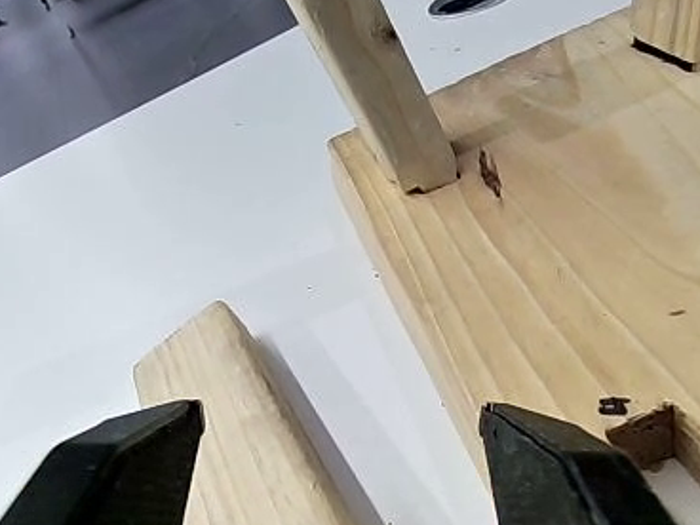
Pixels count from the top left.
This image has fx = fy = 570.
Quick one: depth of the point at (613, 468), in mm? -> 65 millimeters
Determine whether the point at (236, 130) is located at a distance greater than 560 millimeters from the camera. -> no
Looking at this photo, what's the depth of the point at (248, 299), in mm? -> 215 millimeters
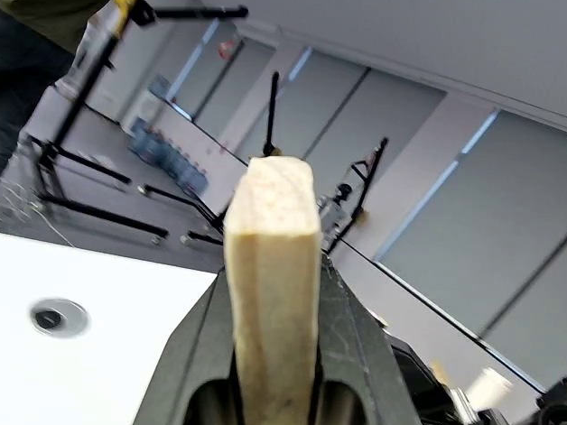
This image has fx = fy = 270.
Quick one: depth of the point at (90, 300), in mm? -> 333 millimeters
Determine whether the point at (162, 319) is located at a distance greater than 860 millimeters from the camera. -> no
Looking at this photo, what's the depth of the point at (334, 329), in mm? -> 60 millimeters
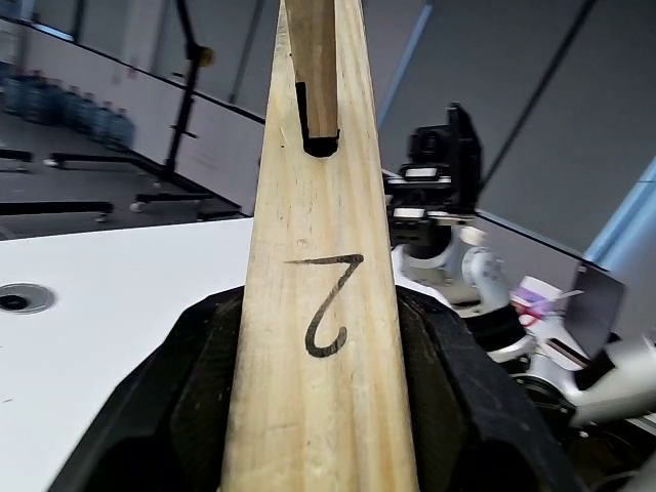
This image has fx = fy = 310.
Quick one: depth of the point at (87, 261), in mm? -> 439 millimeters
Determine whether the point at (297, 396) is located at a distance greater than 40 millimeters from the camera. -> yes
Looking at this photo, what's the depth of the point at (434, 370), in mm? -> 62 millimeters
